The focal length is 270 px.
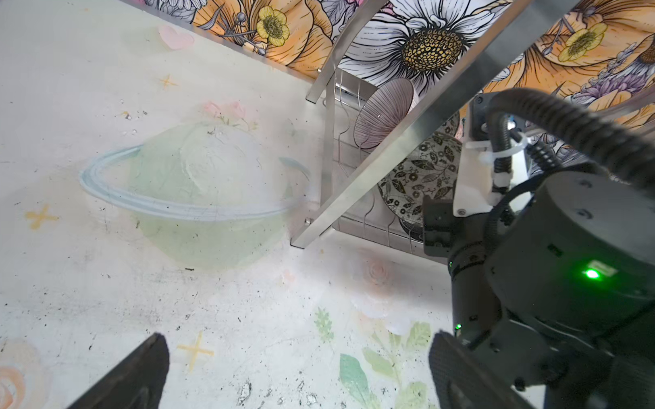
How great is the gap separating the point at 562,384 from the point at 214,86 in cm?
45.9

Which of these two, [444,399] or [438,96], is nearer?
[444,399]

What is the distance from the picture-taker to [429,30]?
1.584ft

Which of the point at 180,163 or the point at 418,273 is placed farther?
the point at 418,273

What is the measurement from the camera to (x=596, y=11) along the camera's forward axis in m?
0.475

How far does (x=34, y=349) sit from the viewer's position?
0.195m

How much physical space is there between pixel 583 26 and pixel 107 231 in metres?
0.756

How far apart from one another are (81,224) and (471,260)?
1.136 ft

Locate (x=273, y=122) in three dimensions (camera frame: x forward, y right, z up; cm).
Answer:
(42.3, -8.7, 12.2)

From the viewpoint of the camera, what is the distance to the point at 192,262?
0.915 ft

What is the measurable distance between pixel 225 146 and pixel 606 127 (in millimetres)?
357

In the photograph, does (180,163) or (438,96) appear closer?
(438,96)

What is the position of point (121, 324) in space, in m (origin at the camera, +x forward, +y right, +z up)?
(0.229, -0.185, -0.101)

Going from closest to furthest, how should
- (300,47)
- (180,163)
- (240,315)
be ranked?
(240,315) < (180,163) < (300,47)

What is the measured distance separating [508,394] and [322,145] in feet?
1.336

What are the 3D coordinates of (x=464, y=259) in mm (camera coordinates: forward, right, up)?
(218, 103, -38)

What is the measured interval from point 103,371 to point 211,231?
145 millimetres

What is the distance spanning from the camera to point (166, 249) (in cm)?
27.1

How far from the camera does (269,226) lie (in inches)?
13.45

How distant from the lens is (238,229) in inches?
12.59

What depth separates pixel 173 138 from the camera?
1.073ft

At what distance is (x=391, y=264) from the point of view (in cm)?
41.1

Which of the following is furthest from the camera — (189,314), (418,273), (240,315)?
(418,273)
